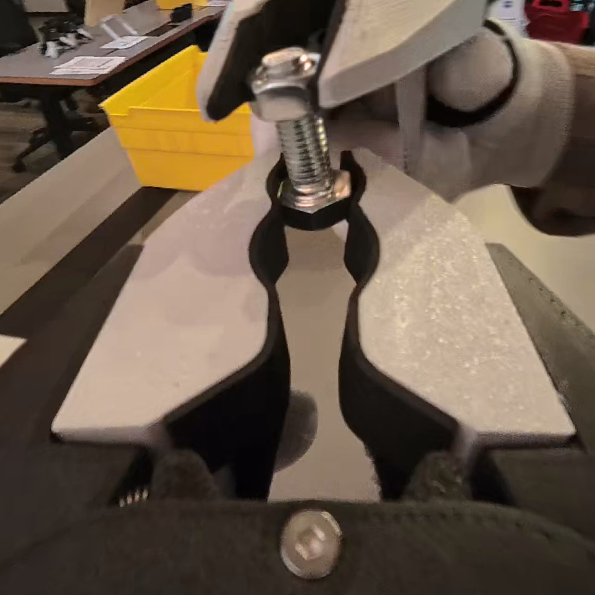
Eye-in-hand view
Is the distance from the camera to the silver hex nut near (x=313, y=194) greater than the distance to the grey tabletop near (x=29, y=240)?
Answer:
no
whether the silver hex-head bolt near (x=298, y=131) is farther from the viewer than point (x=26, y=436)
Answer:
yes
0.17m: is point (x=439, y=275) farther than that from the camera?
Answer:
no
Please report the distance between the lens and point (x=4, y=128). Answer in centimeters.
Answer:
355.4cm
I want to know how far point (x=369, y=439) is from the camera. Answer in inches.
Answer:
3.1in
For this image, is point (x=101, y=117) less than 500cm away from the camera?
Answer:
yes
